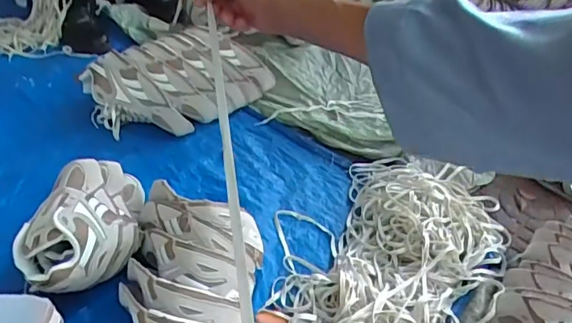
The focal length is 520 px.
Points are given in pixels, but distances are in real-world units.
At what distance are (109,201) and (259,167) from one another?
0.374 meters

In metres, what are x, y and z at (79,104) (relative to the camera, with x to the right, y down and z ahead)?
(-0.473, -0.130, 1.182)

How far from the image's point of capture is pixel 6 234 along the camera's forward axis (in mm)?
883

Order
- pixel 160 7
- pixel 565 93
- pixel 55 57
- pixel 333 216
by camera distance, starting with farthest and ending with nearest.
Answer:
1. pixel 160 7
2. pixel 55 57
3. pixel 333 216
4. pixel 565 93

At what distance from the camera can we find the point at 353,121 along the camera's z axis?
4.334ft

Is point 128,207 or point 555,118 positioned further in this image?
point 128,207

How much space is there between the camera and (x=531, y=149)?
385mm

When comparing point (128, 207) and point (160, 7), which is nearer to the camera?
point (128, 207)

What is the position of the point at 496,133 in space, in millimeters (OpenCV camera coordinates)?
(158, -21, 388)

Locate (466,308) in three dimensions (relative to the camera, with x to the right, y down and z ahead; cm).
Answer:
(30.9, 25.1, 88.5)

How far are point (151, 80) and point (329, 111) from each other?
453 millimetres

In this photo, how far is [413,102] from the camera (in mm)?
406

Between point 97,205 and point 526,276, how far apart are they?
0.726m

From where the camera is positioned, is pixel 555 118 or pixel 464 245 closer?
pixel 555 118

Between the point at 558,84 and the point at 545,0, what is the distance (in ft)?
5.675

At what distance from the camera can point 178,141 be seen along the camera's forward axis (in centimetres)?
114.3

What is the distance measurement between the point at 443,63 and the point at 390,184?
27.13 inches

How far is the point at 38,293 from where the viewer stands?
2.489 feet

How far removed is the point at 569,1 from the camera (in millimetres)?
1881

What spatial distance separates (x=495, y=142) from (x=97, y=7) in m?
1.309

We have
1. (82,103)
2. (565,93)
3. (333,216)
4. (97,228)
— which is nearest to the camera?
(565,93)

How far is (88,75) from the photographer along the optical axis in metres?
1.138

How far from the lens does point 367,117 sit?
1357 millimetres
